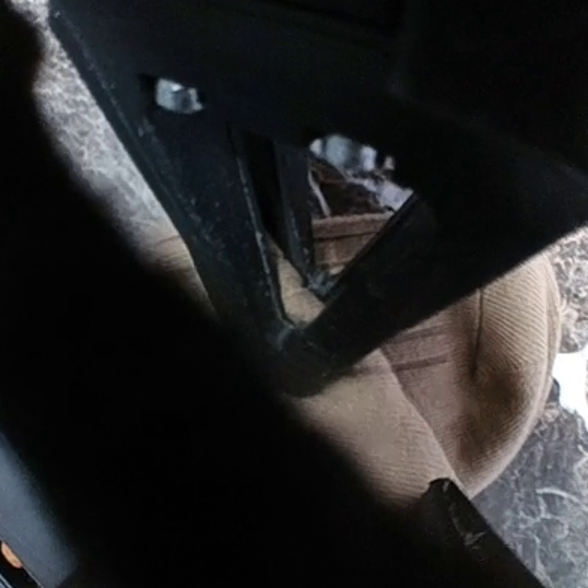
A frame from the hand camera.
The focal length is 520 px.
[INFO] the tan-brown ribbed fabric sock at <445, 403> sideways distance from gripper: 1.4 inches right.
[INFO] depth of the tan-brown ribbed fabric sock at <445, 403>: 4.8 inches.
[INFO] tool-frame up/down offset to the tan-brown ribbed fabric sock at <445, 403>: 0.2 inches up.
